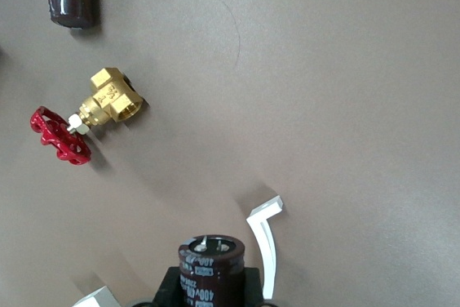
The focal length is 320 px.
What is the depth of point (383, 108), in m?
0.23
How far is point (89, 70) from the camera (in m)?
0.26
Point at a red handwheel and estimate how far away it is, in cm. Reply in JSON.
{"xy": [72, 149], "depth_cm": 23.2}
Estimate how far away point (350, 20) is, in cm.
22.0
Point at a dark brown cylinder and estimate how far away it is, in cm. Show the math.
Location: (72, 0)
Edges: (49, 3), (92, 3)
Span in pixels = 92 − 49 = 43 px
Actual span ≈ 3.0 cm
Depth = focal length × actual span / span in pixels = 320 × 3.0 / 43 = 22.3 cm
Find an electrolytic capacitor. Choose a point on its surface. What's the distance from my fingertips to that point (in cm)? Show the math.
Where the fingertips would meet: at (212, 297), depth ≈ 16.4 cm
Electrolytic capacitor: at (210, 292), depth ≈ 13.2 cm
Ahead = object depth − fingertip depth = 13.2 − 16.4 = -3.2 cm
Right of the fingertips ≈ 0.1 cm
Down from the fingertips ≈ -1.4 cm
Straight-line distance = √(ahead² + right² + down²) = √((-3.2)² + 0.1² + (-1.4)²) = 3.5 cm
